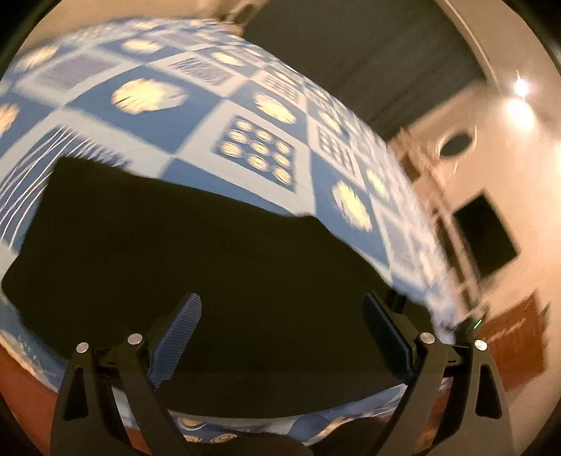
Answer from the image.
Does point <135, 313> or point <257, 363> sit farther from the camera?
Point <257, 363>
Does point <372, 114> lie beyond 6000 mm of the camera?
Nope
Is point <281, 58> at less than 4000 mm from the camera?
Yep
